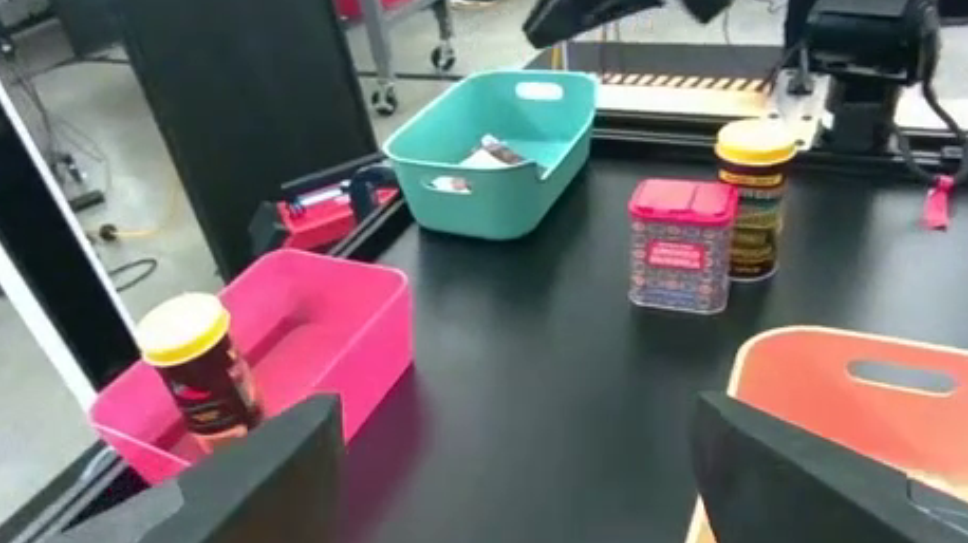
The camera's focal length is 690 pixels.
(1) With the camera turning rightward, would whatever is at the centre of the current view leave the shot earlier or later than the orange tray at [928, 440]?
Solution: earlier
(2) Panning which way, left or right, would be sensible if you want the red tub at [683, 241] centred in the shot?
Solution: right
